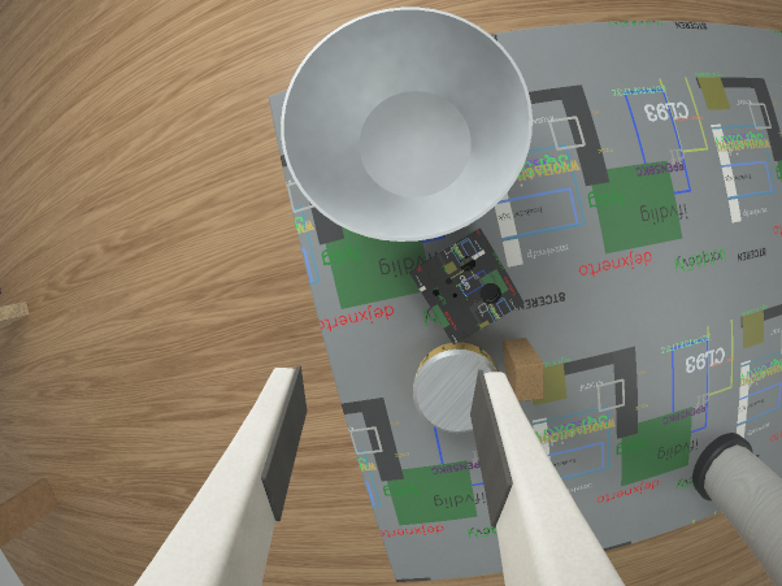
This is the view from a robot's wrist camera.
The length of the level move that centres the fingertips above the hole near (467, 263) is 3.6 cm.
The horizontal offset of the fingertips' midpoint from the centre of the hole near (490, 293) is 5.0 cm.
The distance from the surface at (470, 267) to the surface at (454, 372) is 9.7 cm.
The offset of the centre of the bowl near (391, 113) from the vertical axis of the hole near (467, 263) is 12.5 cm.
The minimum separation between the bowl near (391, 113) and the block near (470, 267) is 2.4 cm.
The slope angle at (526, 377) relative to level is 0 deg.
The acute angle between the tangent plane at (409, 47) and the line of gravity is 25 deg.
